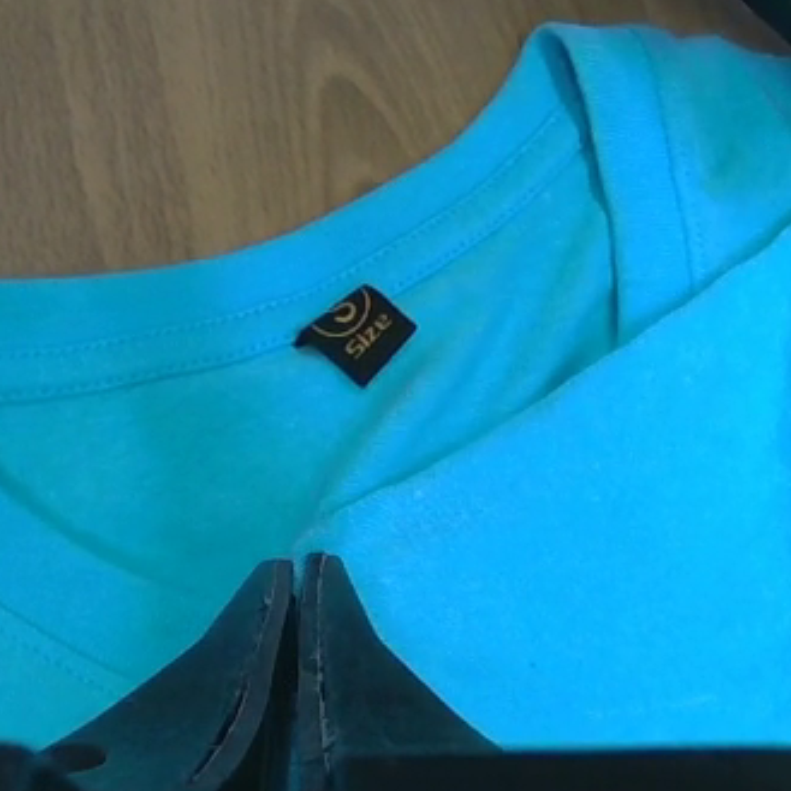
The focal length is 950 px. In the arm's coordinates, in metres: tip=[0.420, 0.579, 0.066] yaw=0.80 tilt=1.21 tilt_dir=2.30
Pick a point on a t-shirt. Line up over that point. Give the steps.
T-shirt: at (722, 453)
Where the gripper would land: (285, 603)
Offset right in the image ~ 0.083 m
Offset up in the image ~ 0.029 m
Image right, in the arm's axes = (cos(yaw), sin(yaw)) = (cos(0.80), sin(0.80)) = (0.697, 0.717)
Image up, in the arm's axes = (-sin(yaw), cos(yaw)) = (-0.717, 0.697)
Move = offset right * image right + offset up * image up = 0.083 * (0.697, 0.717) + 0.029 * (-0.717, 0.697) = (0.037, 0.080) m
Target = tip + move = (0.420, 0.579) + (0.037, 0.080) = (0.457, 0.659) m
Length of the move = sqrt(0.037**2 + 0.080**2) = 0.088 m
Lined up before moving (within 0.02 m)? 0.088 >= 0.02, so no
